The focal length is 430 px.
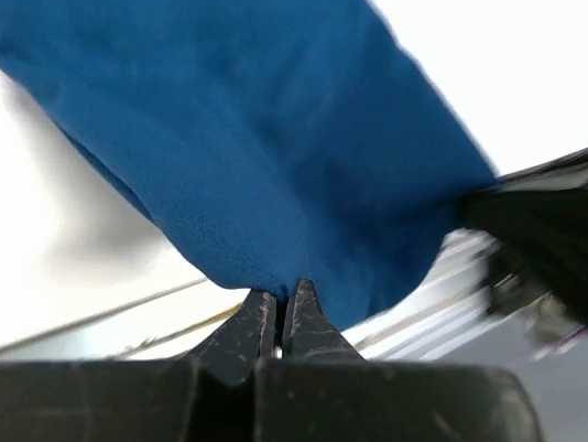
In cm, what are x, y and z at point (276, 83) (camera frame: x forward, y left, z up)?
(24.8, 1.0, 7.8)

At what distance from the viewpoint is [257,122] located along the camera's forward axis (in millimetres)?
243

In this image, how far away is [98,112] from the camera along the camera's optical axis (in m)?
0.198

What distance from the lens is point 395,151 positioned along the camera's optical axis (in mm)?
212

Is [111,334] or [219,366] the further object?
[111,334]

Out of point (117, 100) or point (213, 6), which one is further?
point (213, 6)

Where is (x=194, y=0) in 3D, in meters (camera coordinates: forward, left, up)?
(0.231, 0.052, 0.115)

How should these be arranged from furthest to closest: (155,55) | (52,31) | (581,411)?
(581,411) > (155,55) > (52,31)

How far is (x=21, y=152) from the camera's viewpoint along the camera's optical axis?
22.3 cm

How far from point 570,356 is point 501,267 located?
7.10 inches

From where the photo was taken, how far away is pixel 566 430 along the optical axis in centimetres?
45.4

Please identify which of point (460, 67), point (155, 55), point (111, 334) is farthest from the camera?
point (460, 67)

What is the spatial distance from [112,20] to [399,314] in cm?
28.0

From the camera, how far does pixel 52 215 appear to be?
0.232 m

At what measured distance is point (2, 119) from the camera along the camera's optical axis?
8.60 inches

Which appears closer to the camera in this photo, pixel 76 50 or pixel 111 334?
pixel 76 50

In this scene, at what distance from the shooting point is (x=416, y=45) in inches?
12.94

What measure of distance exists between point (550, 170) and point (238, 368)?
15.8 centimetres

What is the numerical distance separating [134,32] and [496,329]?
15.19 inches

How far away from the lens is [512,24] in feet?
1.225

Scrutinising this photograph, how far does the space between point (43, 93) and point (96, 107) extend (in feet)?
0.081

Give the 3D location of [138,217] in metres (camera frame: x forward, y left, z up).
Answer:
(0.252, 0.090, 0.002)

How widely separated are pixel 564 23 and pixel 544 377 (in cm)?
36.1
